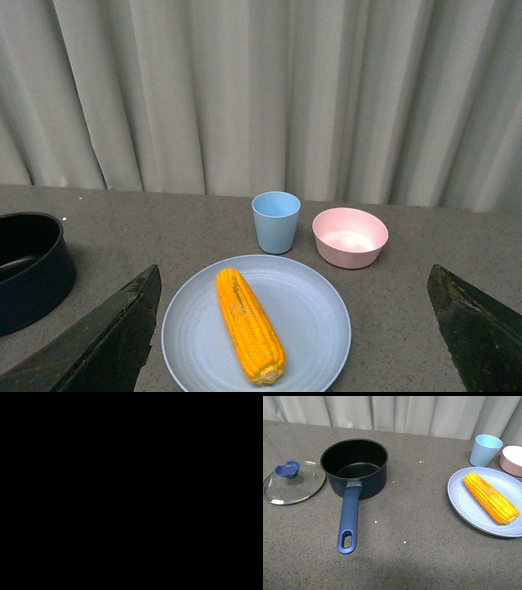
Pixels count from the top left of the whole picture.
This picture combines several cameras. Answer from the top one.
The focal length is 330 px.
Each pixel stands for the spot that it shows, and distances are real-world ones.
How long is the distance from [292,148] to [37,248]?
48.0 cm

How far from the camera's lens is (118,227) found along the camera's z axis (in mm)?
608

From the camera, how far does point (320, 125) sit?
2.002ft

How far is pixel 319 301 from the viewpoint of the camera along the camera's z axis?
0.436 metres

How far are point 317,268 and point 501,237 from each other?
35.0 cm

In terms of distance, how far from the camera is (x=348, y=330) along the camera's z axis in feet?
1.235

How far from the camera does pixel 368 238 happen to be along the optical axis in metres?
0.548

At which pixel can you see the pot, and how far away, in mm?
(29, 270), 394 mm

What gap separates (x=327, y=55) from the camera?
0.546 meters

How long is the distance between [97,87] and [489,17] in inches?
25.86

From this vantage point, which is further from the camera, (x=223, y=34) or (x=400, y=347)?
(x=223, y=34)

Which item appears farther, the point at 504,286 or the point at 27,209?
the point at 27,209

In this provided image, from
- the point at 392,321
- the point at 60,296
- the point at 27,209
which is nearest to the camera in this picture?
the point at 392,321

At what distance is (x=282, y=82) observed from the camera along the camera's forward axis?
576mm

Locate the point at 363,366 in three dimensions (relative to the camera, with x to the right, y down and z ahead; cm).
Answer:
(11.7, 19.1, 36.9)

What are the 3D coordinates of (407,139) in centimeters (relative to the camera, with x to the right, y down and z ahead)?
(29.1, -11.9, 64.4)

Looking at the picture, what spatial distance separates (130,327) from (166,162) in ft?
2.026

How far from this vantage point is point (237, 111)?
23.72 inches
